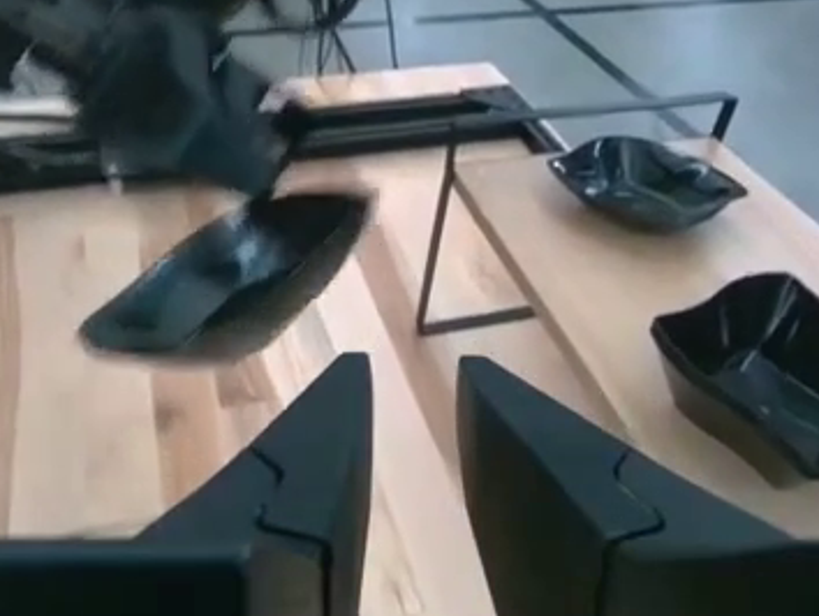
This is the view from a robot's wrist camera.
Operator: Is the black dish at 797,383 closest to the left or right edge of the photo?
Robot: right
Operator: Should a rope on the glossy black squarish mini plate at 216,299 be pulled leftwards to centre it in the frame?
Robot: no
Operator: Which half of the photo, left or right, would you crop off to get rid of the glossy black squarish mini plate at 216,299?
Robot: left
